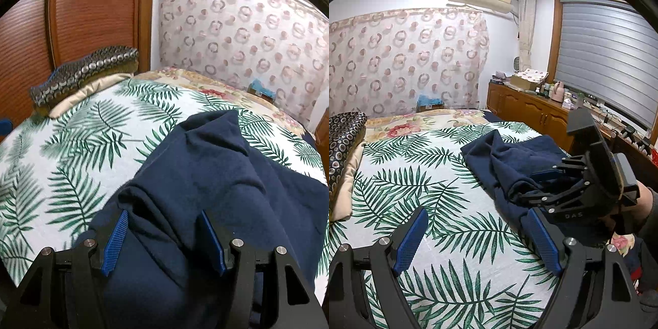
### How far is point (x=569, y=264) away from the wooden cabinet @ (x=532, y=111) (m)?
1.69

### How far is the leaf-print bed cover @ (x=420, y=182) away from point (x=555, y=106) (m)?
1.45

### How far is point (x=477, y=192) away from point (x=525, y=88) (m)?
1.72

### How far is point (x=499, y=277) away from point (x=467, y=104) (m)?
2.19

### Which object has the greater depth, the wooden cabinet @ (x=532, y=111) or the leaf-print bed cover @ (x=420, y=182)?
wooden cabinet

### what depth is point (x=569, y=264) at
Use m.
0.06

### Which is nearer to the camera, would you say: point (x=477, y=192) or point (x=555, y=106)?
point (x=477, y=192)

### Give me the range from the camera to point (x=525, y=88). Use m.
1.65

